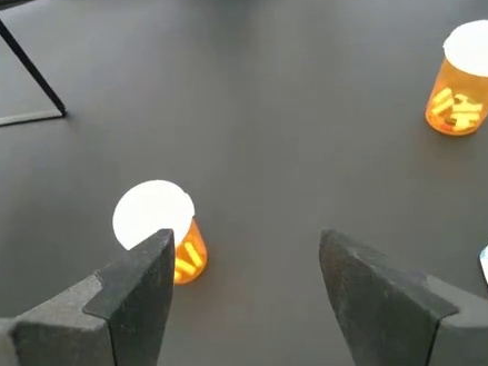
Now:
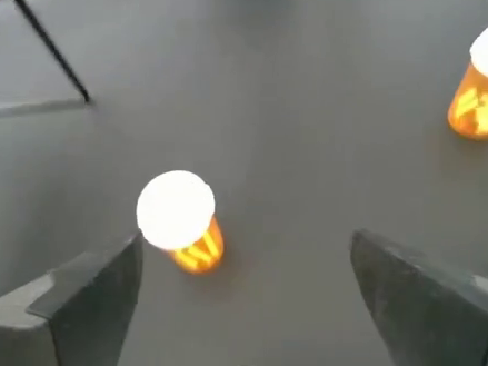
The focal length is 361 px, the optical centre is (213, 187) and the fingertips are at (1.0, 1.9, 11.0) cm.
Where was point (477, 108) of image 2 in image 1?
[453, 105]
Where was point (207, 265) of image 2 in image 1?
[191, 275]
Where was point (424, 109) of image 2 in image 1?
[400, 108]
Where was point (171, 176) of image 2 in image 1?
[149, 185]
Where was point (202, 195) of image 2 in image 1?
[182, 203]
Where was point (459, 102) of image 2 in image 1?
[436, 101]
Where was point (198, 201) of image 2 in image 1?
[177, 210]
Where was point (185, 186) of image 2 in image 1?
[163, 195]
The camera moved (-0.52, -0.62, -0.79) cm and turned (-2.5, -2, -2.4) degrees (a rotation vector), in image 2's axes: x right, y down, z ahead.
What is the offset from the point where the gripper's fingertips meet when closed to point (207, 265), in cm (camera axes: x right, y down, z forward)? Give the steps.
In image 1: (191, 275)
Lens distortion: small
Corrected for the turn = (191, 275) rotated by (2.5, 2, 2.4) degrees = (200, 258)
Disparity in x = 200 − 207 = -7 px, too small to triangulate
Depth ≈ 25.3 cm
Right of the camera = (x − centre x) × depth ÷ focal length = (207 − 213) × 25.3 ÷ 361 = -0.4 cm
Down from the camera = (y − centre y) × depth ÷ focal length = (265 − 187) × 25.3 ÷ 361 = 5.5 cm
From the fingertips = (right, down, depth) − fingertips = (-0.4, 5.5, 25.3) − (1.0, 1.9, 11.0) = (-1.4, 3.6, 14.3) cm
Between the fingers? no
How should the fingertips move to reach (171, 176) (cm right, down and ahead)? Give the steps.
In image 1: (149, 185)
Lens distortion: small
Corrected for the turn = (149, 185) rotated by (2.5, 2, 2.4) degrees = (162, 167)
Disparity in x = 162 − 171 = -9 px, too small to triangulate
Depth ≈ 22.4 cm
Right of the camera = (x − centre x) × depth ÷ focal length = (171 − 213) × 22.4 ÷ 361 = -2.6 cm
Down from the camera = (y − centre y) × depth ÷ focal length = (176 − 187) × 22.4 ÷ 361 = -0.7 cm
From the fingertips = (right, down, depth) − fingertips = (-2.6, -0.7, 22.4) − (1.0, 1.9, 11.0) = (-3.6, -2.6, 11.4) cm
Between the fingers? no
